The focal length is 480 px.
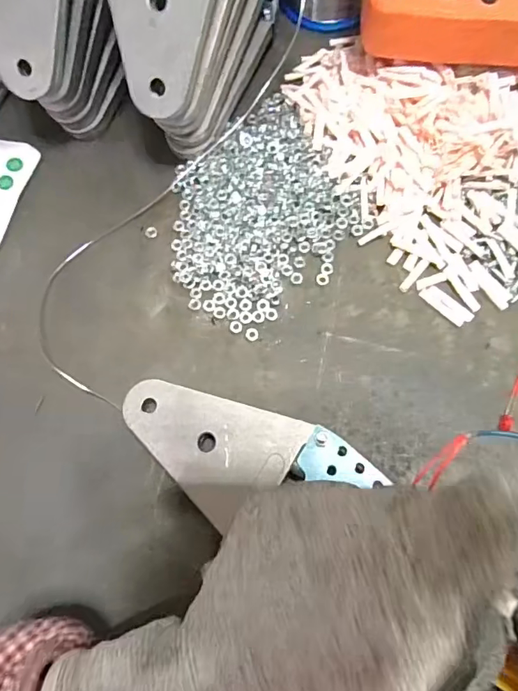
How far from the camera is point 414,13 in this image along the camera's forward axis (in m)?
0.244

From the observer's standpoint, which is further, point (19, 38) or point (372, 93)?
point (372, 93)

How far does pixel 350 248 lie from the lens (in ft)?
0.914

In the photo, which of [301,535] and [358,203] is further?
[358,203]

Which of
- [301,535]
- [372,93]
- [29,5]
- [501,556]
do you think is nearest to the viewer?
[501,556]

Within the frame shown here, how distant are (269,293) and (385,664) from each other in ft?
0.624

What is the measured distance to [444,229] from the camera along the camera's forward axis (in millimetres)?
276

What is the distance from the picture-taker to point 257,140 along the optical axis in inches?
11.36

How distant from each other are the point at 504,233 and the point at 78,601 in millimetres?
296

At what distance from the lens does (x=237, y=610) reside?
0.477 feet

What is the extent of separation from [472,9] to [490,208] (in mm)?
100

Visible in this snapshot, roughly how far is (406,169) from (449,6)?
8.0 cm

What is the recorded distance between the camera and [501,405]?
0.255m

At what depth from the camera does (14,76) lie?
0.248 meters

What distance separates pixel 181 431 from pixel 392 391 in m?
0.114

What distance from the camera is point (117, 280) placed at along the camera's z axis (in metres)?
0.278

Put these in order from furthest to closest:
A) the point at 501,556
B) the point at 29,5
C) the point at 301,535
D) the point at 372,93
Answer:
1. the point at 372,93
2. the point at 29,5
3. the point at 301,535
4. the point at 501,556

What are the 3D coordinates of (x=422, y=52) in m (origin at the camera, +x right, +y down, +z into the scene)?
(0.089, -0.160, 0.260)

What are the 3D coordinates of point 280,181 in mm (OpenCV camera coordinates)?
(12, -97, 281)

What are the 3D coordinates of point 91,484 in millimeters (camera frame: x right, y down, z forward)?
(-88, 72, 253)

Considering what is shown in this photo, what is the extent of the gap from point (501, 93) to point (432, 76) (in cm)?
3.9

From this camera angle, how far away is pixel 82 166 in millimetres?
296

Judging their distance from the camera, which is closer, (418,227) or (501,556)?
(501,556)
